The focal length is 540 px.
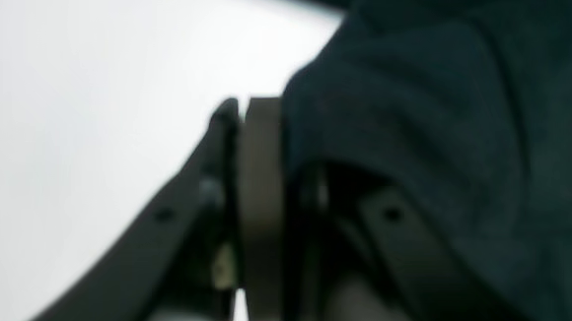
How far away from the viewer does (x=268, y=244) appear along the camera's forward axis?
94mm

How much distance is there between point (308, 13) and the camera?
0.35 meters

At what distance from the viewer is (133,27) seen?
1.372 feet

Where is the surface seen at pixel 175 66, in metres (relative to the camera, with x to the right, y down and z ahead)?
(-0.081, -0.068, 0.392)

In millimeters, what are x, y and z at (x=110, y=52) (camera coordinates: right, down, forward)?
(-138, -85, 424)

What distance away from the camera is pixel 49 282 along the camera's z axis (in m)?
0.41

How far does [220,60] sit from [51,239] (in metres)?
0.19

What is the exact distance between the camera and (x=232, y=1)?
0.38m

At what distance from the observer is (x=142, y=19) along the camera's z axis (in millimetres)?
415

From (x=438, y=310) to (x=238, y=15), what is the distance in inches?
13.26

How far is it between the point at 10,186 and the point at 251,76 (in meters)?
0.24

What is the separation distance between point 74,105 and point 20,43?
10.0cm

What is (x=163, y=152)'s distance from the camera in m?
0.38

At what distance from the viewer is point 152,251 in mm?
75

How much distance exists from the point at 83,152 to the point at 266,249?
1.175 ft

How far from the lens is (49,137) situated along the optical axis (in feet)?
1.43

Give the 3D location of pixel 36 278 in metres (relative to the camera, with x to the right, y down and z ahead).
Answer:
(-0.193, 0.091, 0.415)
